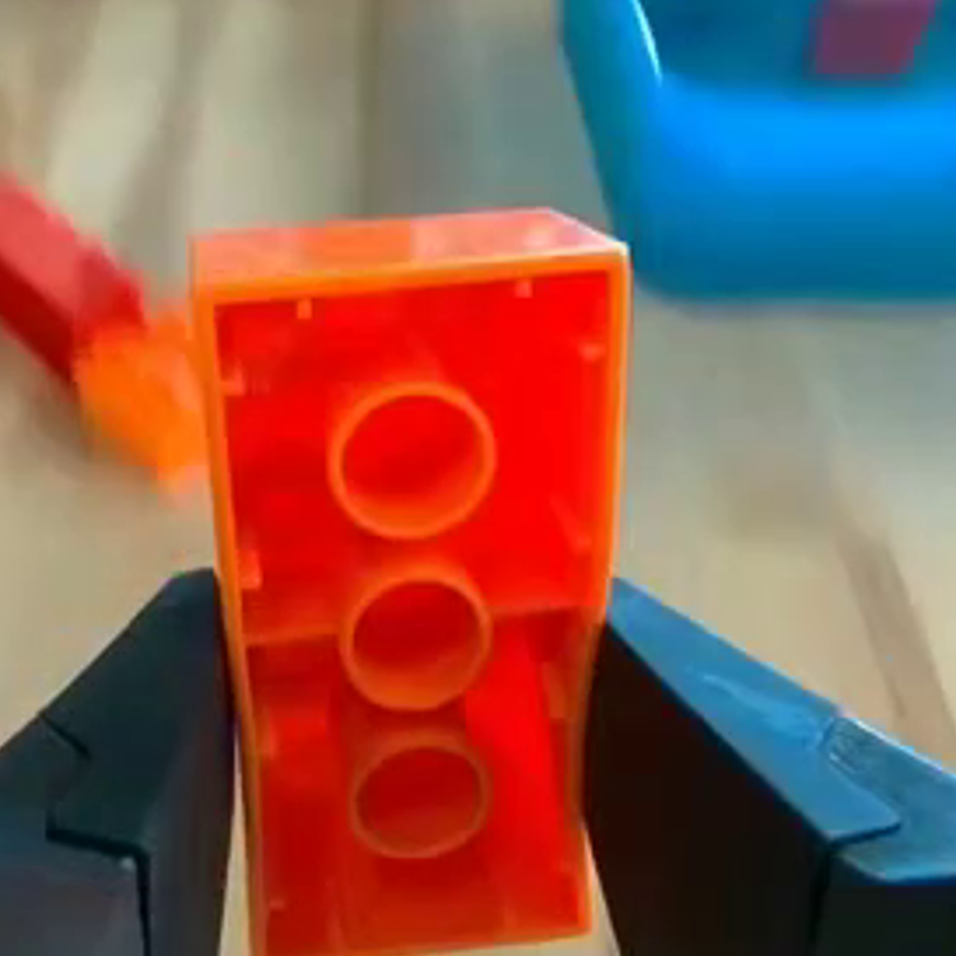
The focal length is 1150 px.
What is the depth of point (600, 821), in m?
0.095
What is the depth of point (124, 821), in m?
0.063
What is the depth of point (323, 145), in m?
0.368
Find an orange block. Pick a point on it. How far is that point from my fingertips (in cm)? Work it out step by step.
Where the fingertips would meet: pixel (429, 639), depth ≈ 10.9 cm
Orange block: pixel (414, 341), depth ≈ 8.2 cm
Ahead = object depth − fingertip depth = 8.2 − 10.9 = -2.7 cm
Right of the fingertips ≈ -0.4 cm
Down from the fingertips ≈ -2.6 cm
Distance = √(ahead² + right² + down²) = √((-2.7)² + (-0.4)² + (-2.6)²) = 3.8 cm
